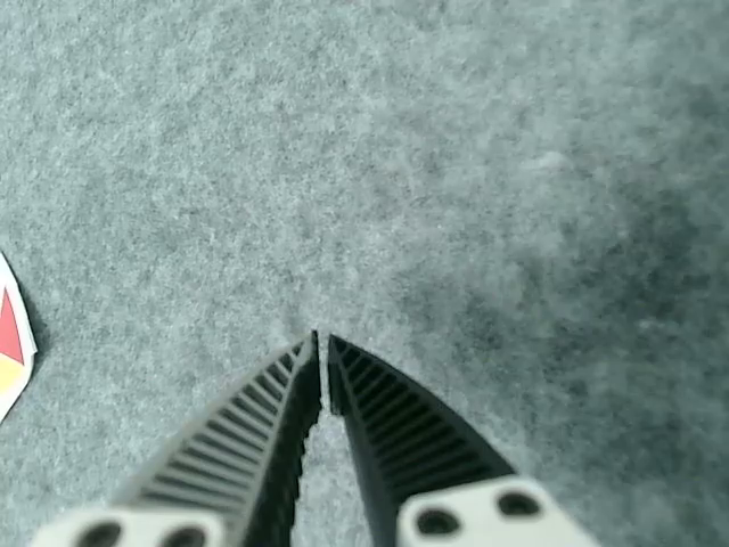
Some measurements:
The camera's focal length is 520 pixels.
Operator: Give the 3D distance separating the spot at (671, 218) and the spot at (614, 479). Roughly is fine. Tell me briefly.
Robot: I get 6 cm.
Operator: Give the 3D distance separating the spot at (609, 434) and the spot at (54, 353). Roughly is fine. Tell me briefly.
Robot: I get 21 cm.
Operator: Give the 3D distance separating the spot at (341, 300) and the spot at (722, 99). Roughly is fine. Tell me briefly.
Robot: I get 10 cm.
